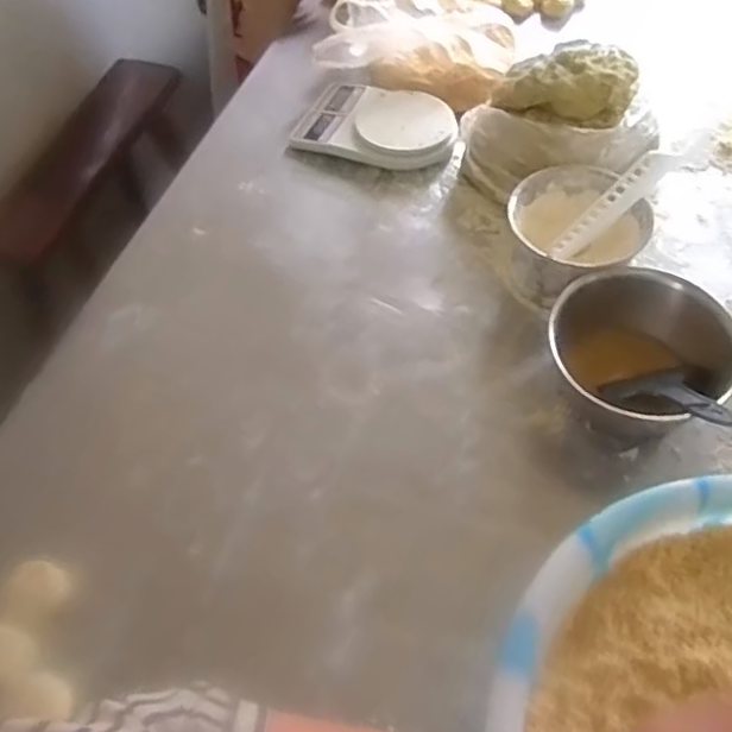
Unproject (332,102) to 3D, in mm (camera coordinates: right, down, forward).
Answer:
(-49, -379, 998)

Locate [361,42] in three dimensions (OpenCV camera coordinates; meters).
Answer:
(-0.006, -0.472, 1.011)

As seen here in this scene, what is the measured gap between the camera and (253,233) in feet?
2.87

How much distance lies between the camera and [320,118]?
0.97 metres

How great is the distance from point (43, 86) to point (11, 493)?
1.03 meters

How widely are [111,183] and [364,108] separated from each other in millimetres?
522

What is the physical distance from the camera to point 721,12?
1120mm

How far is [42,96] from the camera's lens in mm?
1364

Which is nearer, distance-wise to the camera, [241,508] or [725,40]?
[241,508]

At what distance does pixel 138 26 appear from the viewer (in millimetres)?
1518

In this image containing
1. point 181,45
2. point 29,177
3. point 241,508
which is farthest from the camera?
point 181,45

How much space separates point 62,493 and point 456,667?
39.1 cm

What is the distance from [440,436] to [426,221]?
1.031 feet

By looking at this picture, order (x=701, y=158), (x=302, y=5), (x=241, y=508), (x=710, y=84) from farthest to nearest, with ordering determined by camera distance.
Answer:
(x=302, y=5), (x=710, y=84), (x=701, y=158), (x=241, y=508)

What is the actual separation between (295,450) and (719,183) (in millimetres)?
664

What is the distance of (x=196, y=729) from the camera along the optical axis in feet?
1.21

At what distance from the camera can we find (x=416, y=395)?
0.73m

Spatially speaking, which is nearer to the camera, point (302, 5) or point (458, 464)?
point (458, 464)

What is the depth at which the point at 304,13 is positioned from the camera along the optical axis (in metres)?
1.19

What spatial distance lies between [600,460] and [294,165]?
0.56 meters

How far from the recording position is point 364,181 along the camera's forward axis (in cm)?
93.0

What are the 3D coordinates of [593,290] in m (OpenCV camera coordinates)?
(0.227, -0.075, 0.693)

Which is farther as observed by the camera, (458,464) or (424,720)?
(458,464)
